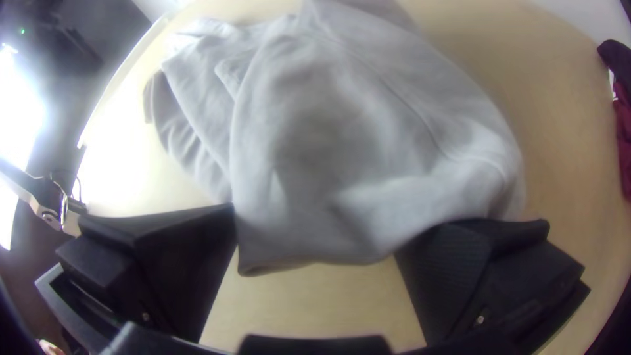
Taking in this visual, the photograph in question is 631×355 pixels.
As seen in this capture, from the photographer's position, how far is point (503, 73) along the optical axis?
0.146 metres

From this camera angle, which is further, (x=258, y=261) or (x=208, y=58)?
(x=208, y=58)

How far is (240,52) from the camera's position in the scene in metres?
0.199

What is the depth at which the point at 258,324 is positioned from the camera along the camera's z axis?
0.407 feet

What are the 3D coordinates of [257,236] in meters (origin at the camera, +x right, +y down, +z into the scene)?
(-0.026, 0.038, 0.091)

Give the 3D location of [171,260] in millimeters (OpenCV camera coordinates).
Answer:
(-42, 32, 50)

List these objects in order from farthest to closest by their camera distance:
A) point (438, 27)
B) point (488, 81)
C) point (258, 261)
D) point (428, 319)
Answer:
point (438, 27)
point (488, 81)
point (258, 261)
point (428, 319)

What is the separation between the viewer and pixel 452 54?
17.0 cm

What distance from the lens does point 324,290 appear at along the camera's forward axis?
125mm

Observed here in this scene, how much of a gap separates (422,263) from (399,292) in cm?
5.9

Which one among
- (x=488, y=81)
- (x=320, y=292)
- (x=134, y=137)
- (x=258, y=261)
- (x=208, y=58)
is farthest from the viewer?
(x=134, y=137)

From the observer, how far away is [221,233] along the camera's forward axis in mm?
81

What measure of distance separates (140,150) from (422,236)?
347 millimetres

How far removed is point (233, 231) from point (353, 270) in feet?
0.261

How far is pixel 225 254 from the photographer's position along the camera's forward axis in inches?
3.32

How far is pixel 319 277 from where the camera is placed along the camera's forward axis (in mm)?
130

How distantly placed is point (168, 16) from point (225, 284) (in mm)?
808

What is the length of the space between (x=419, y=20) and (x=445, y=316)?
0.260 metres

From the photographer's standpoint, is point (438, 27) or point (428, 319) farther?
point (438, 27)

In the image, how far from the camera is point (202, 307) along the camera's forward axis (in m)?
0.062

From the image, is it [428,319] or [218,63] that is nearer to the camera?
[428,319]

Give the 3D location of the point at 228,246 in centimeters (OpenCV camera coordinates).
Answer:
(-3.9, 4.2, 8.8)

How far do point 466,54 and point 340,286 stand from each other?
0.729ft
